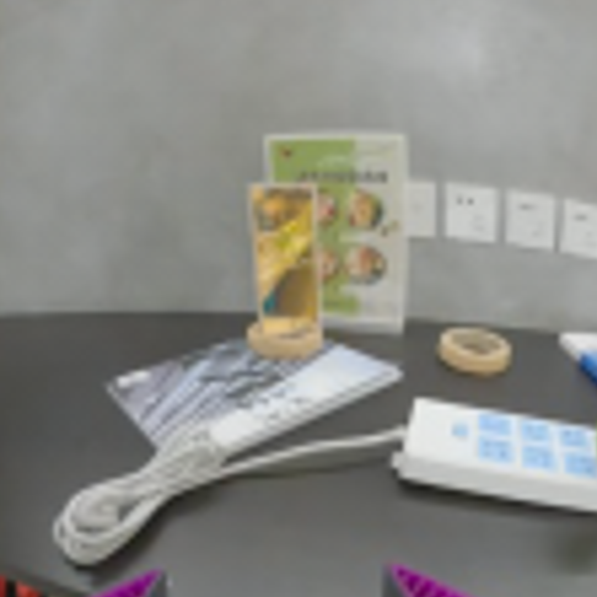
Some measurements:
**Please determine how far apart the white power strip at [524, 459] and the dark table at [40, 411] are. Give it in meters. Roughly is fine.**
0.54 m

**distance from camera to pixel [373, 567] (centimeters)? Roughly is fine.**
29 cm

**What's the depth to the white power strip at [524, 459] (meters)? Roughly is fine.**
0.35 m

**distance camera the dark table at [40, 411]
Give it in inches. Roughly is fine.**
20 in

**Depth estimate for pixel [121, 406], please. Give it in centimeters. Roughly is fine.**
52 cm

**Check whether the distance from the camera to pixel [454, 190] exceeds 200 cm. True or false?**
False

